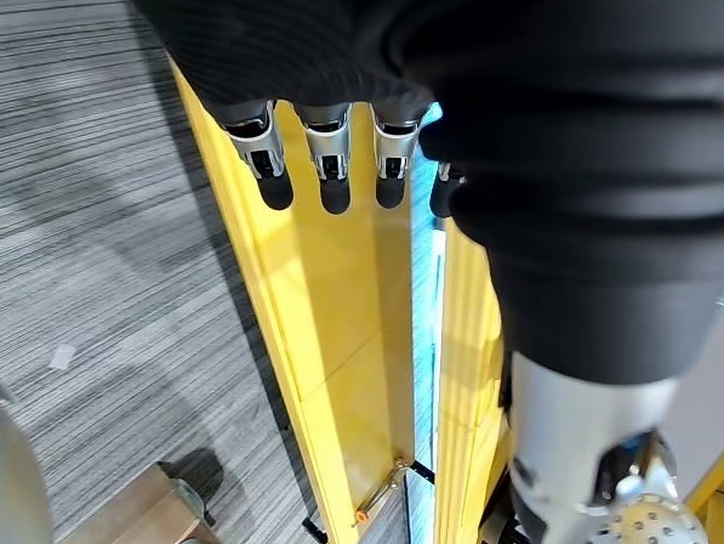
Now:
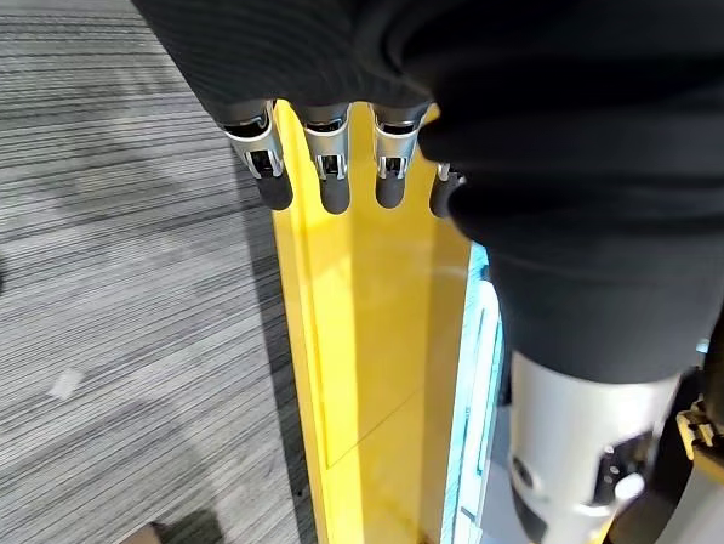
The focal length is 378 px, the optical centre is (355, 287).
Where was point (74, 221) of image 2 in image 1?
[41, 219]
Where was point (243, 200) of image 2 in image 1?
[191, 183]
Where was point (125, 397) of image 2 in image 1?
[116, 363]
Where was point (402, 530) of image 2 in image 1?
[377, 447]
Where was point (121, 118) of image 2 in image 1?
[64, 122]
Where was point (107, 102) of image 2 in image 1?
[48, 109]
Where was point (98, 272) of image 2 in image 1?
[71, 261]
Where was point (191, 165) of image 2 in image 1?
[136, 156]
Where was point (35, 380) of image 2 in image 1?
[35, 357]
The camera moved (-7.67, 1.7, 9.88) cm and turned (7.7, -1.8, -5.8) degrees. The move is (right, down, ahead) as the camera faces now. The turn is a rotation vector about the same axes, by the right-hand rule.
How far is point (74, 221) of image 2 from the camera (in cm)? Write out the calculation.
Same point in image 1: (41, 219)
Lens distortion: small
Corrected for the turn = (41, 219) rotated by (-7.7, 1.8, 5.8) degrees = (72, 242)
Disparity in y = 242 − 221 = 21 px
Pixels from centre = 242 − 287 = -45 px
Depth = (focal length × move down − pixels from centre × move ahead) / disparity = (378 × 1.7 − (-45) × 9.88) / 21 = (642.6 − (-444.6)) / 21 = 1087.2 / 21 = 51.8 cm
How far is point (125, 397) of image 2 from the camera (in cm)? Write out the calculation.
Same point in image 1: (116, 363)
Lens distortion: small
Corrected for the turn = (116, 363) rotated by (-7.7, 1.8, 5.8) degrees = (116, 391)
Disparity in x = 116 − 125 = -9 px, too small to triangulate
Depth by eye ≈ 62.0 cm
